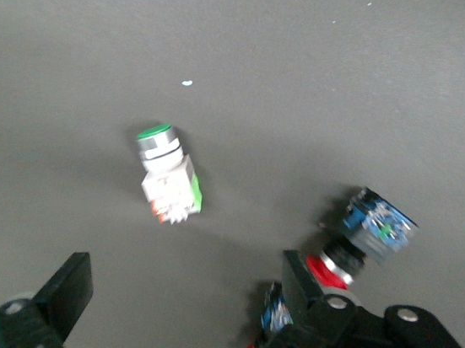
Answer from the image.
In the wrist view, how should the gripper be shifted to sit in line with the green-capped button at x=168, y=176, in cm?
left by 1.6 cm; up by 4.0 cm
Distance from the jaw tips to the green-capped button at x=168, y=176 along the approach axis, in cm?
5.2 cm
